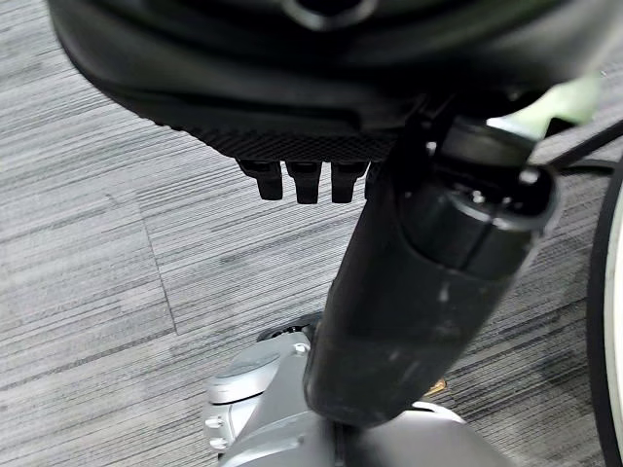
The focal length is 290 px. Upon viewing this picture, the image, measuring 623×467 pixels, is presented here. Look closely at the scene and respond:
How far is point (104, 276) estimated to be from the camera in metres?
0.603

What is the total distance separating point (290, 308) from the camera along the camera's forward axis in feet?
1.985

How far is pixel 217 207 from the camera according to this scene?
635 millimetres

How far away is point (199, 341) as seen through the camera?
58.8cm

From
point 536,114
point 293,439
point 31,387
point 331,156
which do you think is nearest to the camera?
point 536,114

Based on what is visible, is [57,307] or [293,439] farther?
[57,307]

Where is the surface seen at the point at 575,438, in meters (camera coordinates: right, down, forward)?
(0.497, 0.387, 0.582)

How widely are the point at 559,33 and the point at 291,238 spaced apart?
603 millimetres

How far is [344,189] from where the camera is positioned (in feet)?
0.496

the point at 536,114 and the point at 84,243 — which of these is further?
the point at 84,243

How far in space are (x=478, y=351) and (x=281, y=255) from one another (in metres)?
0.451

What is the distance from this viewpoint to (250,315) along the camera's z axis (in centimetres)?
59.9

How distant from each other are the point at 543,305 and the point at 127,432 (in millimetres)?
871

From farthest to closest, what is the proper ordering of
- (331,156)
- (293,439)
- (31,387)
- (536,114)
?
(31,387) → (293,439) → (331,156) → (536,114)

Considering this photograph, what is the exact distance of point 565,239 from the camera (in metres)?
0.661

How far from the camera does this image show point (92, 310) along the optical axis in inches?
23.25

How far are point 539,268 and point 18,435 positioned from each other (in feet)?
3.606

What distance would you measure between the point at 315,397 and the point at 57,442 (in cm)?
75.5

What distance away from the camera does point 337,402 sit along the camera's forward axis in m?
0.081

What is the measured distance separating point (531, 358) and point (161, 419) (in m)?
0.742

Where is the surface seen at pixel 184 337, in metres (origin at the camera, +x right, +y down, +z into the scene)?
(-0.282, 0.185, 0.588)

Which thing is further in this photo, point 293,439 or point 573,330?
point 573,330

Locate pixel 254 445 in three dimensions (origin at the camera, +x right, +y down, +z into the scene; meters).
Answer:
(-0.030, 0.084, 0.124)
